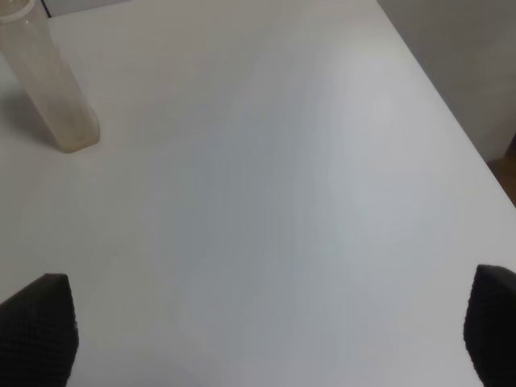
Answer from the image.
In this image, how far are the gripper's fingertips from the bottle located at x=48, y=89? About 386 millimeters.
